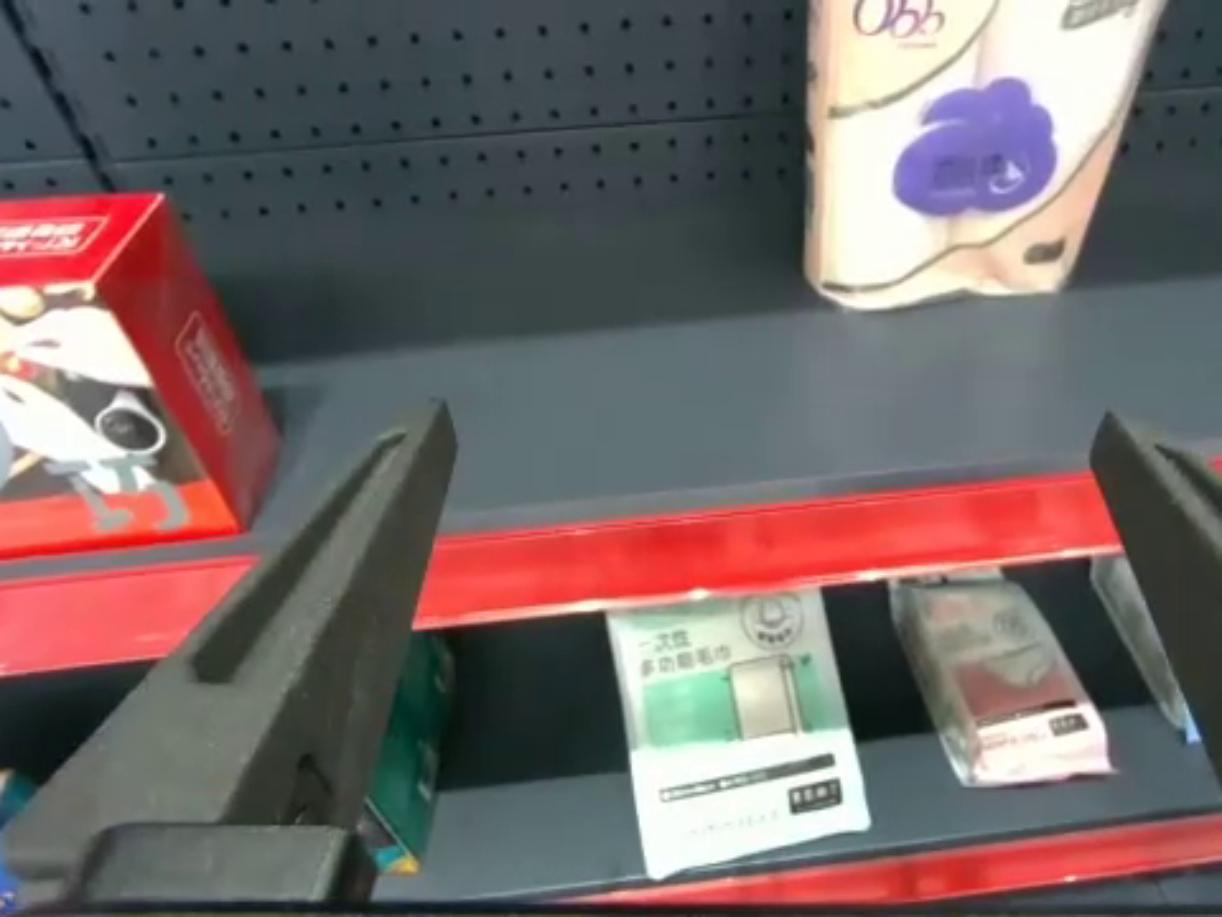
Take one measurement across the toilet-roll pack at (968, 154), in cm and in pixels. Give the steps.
True span ≈ 14.7 cm
Edges: (808, 154), (1111, 154)
Apparent span = 1111 − 808 = 303 px
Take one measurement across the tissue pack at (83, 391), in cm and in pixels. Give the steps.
True span ≈ 13.7 cm
Edges: (71, 196), (93, 547)
Apparent span = √((93 − 71)² + (547 − 196)²) = 352 px
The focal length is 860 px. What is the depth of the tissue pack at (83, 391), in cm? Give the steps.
Depth = focal length × true span ÷ apparent span = 860 × 13.7 ÷ 352 = 33.5 cm
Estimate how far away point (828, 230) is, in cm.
43.5
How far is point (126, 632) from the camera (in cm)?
34.2
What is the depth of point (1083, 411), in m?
0.39
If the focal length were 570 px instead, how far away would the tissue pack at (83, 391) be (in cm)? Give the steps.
Depth = focal length × true span ÷ apparent span = 570 × 13.7 ÷ 352 = 22.2 cm
